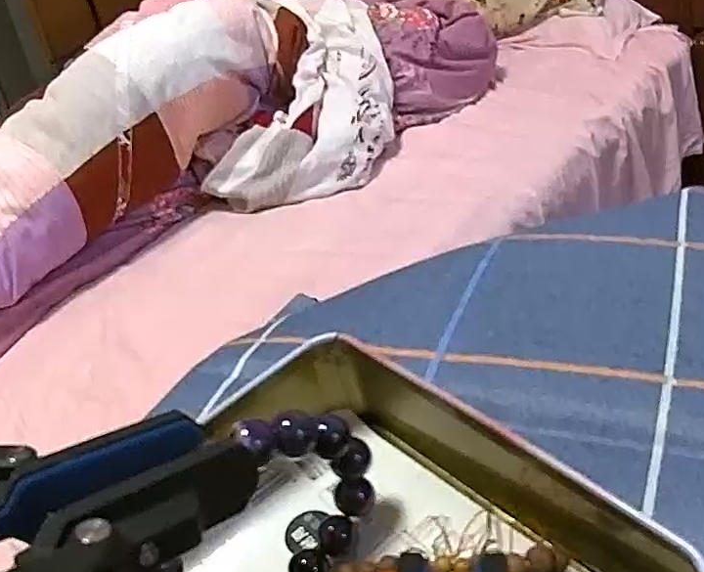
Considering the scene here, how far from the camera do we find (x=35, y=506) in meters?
0.110

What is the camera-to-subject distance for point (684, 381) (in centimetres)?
19.5

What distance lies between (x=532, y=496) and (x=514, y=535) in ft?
0.068

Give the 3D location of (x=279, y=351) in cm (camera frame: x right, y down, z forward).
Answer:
(-3.3, 2.9, 27.3)

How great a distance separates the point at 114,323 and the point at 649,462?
0.645m

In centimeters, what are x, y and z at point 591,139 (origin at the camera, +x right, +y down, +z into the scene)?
(34.6, -23.4, 83.8)

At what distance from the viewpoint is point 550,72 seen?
3.557 feet

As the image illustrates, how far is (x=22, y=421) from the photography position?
58.9 cm

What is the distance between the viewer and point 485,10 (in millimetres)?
1324

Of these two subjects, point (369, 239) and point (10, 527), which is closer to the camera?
point (10, 527)

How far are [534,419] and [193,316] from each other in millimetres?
502

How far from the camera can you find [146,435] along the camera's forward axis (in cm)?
13.4

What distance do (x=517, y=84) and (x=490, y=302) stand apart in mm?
919

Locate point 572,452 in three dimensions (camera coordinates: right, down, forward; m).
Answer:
(0.075, 0.055, 0.189)

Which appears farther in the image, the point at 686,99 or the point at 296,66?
the point at 686,99

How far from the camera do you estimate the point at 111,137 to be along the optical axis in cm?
76.0

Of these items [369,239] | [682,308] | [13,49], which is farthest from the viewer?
[13,49]

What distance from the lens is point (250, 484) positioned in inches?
5.30

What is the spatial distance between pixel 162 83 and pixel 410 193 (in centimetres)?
38.0

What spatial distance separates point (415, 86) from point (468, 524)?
883mm

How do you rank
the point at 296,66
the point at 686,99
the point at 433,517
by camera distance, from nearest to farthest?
the point at 433,517 → the point at 296,66 → the point at 686,99

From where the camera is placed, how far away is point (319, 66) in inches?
35.96

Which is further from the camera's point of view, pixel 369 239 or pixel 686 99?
pixel 686 99
